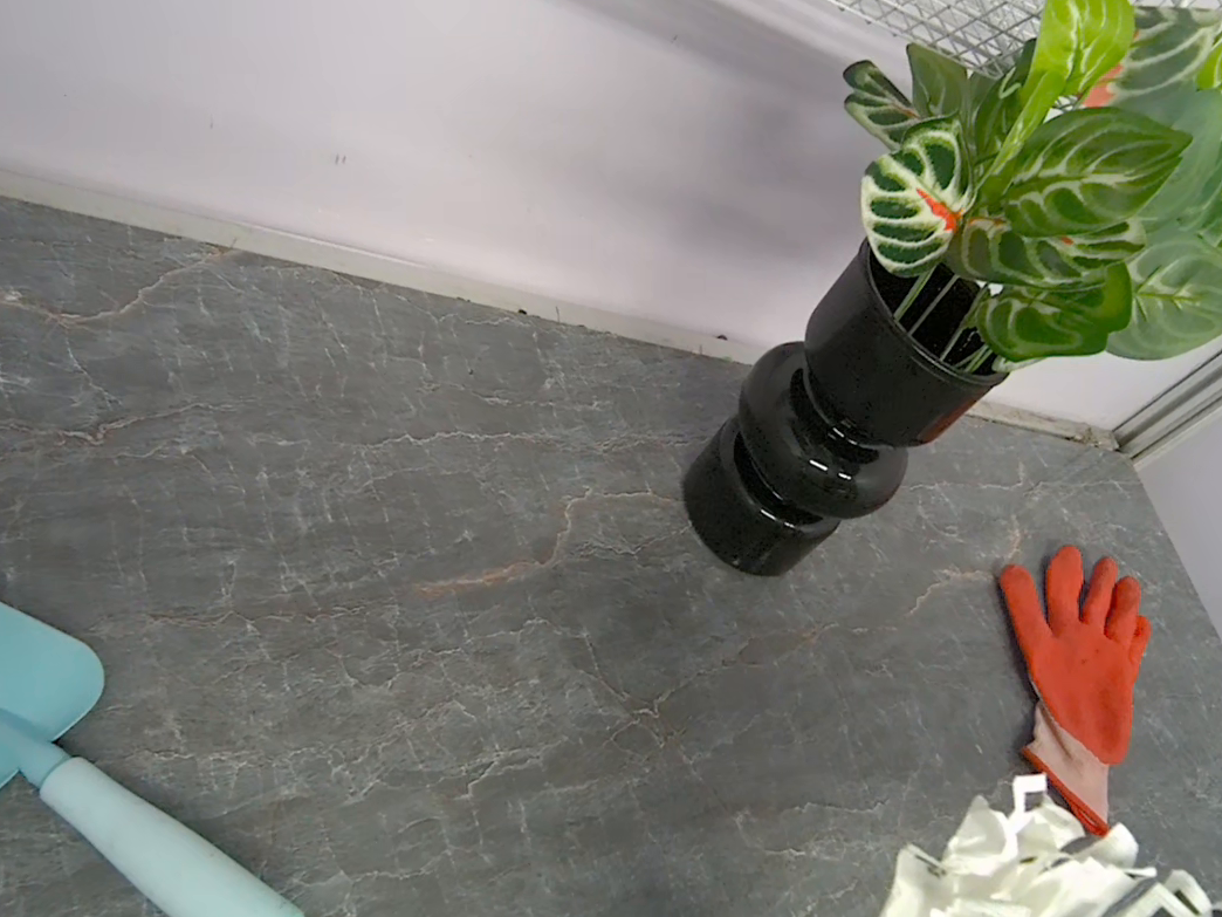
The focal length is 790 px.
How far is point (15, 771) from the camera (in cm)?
28.4
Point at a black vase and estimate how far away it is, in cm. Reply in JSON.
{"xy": [853, 392], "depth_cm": 37.2}
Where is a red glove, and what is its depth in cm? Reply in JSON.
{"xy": [1079, 647], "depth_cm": 57.8}
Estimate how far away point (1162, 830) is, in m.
0.54
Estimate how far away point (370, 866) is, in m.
0.32
